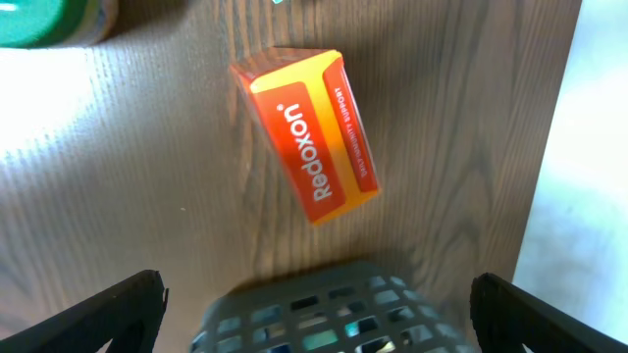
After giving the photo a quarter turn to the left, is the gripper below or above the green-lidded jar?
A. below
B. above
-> B
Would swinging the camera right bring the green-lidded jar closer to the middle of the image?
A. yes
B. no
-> B
